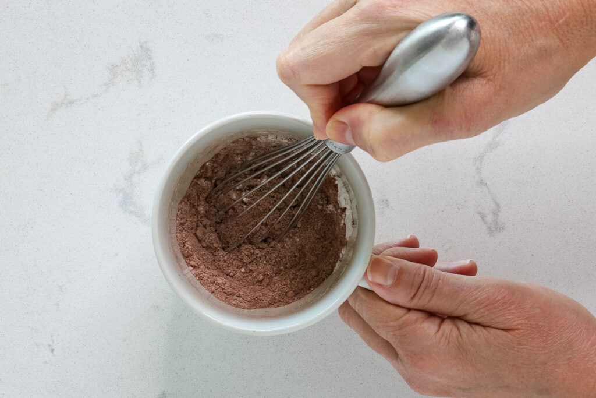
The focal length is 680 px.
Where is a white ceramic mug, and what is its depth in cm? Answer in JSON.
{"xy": [258, 316], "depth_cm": 32.2}
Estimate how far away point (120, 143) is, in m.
0.376
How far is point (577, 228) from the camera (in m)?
0.394
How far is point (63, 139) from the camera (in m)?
0.379
